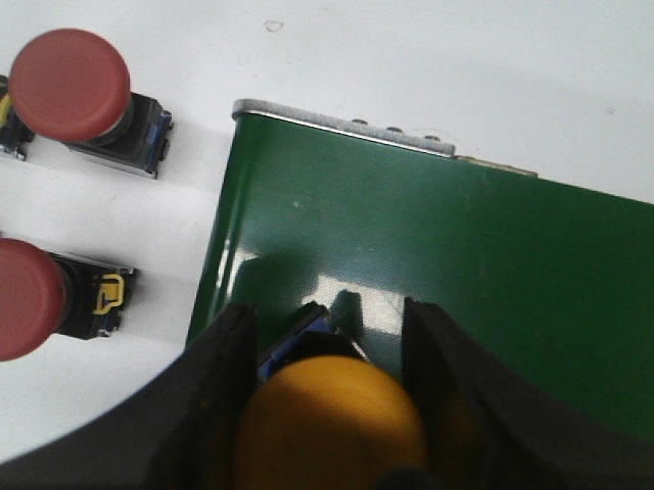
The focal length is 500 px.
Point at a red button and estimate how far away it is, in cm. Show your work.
Position in the image: (68, 79)
Edge pixels: (69, 29), (69, 141)
Apparent size = 141 - 29 = 112 px
Physical size ~ 3.7 cm
Distance = focal length * physical size / apparent size = 500 * 3.7 / 112 = 16.5 cm
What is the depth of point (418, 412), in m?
0.114
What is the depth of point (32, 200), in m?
0.232
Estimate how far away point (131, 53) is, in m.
0.244
